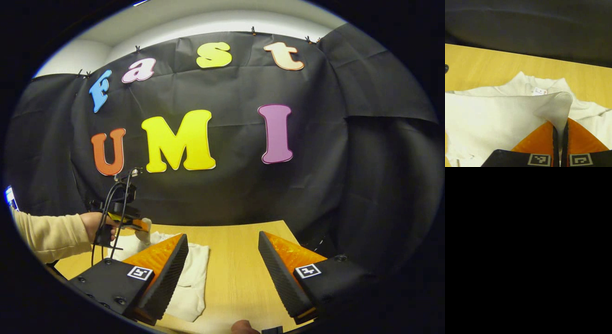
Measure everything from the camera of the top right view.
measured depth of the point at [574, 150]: 3.1 inches
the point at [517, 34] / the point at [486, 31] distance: 4.7 inches
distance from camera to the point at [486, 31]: 15.4 inches
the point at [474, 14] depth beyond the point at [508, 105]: 2.3 inches
